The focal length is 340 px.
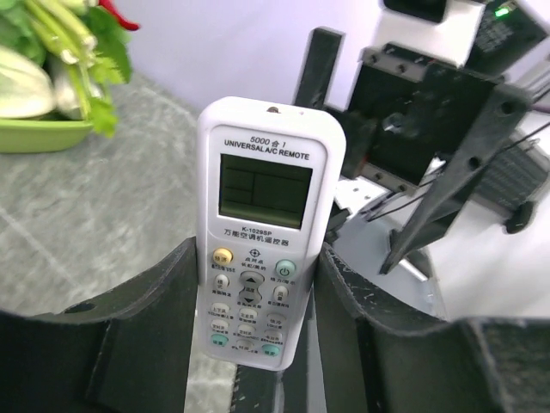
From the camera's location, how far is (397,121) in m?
0.235

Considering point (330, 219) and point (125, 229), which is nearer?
point (125, 229)

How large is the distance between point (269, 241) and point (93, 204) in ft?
1.336

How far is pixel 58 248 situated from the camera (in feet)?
1.288

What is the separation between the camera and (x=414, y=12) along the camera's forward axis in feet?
0.689

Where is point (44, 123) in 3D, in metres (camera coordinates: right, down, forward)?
(-0.263, -0.097, 0.381)

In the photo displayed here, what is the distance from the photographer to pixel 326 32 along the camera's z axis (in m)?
0.218

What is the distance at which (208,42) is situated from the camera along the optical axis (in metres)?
0.660

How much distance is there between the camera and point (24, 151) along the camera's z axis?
42.1 cm

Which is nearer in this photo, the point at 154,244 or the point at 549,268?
the point at 154,244

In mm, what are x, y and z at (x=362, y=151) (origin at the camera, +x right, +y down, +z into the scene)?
(65, -43, 249)

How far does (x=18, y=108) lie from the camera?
1.190 feet

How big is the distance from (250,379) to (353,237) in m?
0.447

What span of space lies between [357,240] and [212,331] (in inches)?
30.38

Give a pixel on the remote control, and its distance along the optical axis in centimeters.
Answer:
(266, 215), 11.9 centimeters

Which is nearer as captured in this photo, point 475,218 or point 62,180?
point 62,180

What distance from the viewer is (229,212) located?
121 mm

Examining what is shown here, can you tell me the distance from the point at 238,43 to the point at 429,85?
537mm
